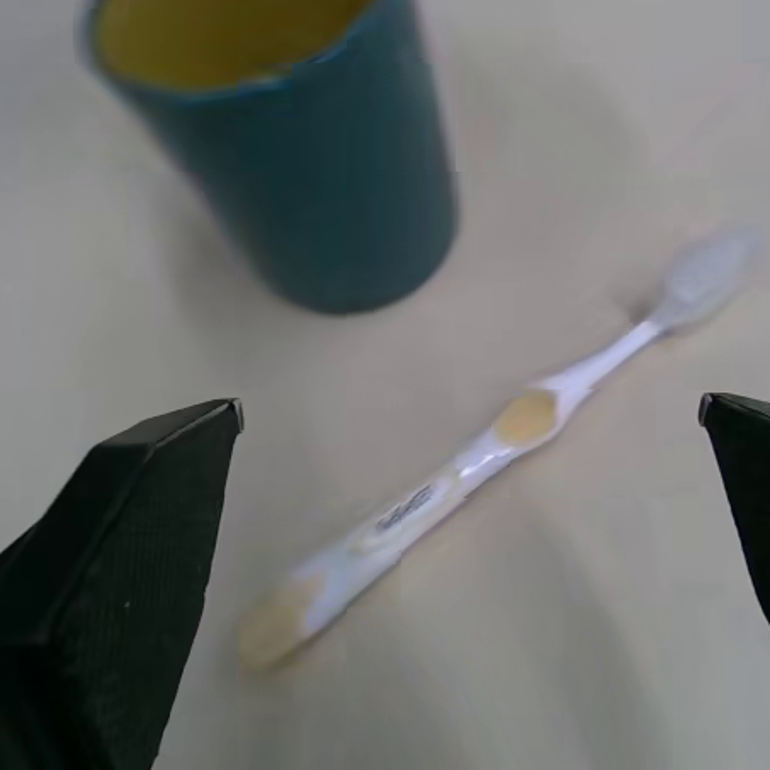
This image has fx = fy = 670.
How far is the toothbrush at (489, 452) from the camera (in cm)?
18.7
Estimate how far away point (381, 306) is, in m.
0.213
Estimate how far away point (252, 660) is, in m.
0.170
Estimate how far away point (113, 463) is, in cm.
7.1
